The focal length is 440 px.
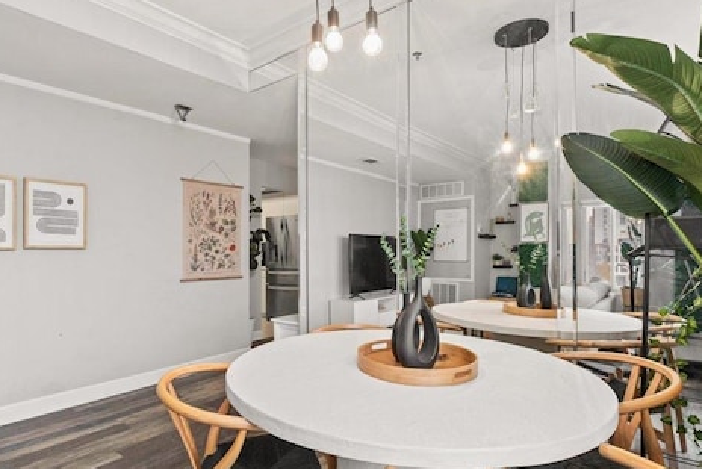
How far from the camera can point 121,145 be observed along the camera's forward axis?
3.52 meters

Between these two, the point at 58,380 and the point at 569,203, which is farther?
the point at 58,380

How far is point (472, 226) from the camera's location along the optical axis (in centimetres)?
244

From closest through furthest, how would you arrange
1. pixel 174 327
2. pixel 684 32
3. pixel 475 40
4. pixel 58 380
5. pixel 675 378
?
pixel 675 378 < pixel 684 32 < pixel 475 40 < pixel 58 380 < pixel 174 327

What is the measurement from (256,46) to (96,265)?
2106 millimetres

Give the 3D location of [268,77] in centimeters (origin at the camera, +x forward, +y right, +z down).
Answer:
(322, -62, -116)

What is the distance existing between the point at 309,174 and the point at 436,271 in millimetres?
1371

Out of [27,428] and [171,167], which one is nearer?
[27,428]

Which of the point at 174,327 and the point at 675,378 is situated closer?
the point at 675,378

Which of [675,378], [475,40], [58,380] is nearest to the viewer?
[675,378]

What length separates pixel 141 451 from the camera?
2404mm

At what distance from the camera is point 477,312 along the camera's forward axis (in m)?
2.24

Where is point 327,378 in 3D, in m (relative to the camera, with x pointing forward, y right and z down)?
(1.31, -0.07, 0.44)

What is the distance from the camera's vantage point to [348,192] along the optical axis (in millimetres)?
3224

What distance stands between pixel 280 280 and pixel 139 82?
352 centimetres

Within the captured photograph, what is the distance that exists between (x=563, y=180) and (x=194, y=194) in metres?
3.19

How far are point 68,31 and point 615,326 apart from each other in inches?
120

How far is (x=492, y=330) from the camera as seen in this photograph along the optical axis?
78.3 inches

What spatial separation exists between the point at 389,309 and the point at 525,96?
150cm

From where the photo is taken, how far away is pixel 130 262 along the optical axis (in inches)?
140

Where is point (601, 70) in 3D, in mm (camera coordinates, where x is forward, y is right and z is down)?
(1944, 1051, -693)

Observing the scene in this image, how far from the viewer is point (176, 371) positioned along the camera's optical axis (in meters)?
1.47

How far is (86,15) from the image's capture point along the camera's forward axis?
2.35m
